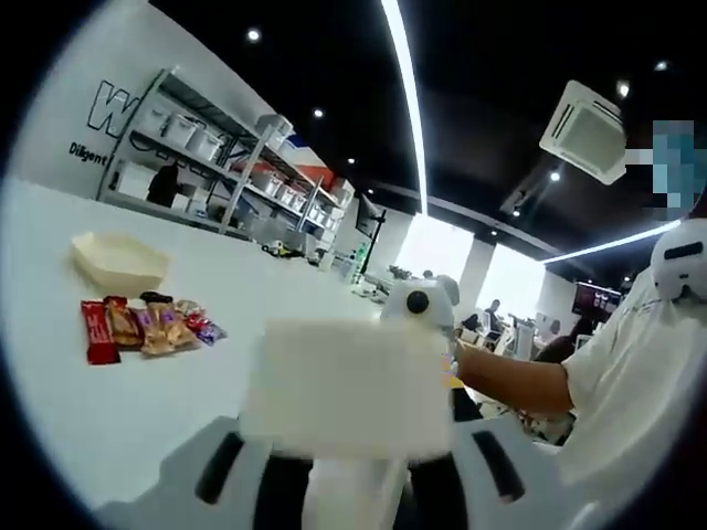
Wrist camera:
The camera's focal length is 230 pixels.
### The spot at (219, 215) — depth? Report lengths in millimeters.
2603 millimeters.

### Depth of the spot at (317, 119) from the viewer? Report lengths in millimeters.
3217 millimeters.

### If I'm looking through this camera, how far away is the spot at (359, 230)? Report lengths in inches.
83.9 inches.

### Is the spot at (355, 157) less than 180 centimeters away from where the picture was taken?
No.

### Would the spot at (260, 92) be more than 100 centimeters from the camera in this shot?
Yes.

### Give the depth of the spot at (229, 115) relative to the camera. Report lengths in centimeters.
169.7 centimeters.

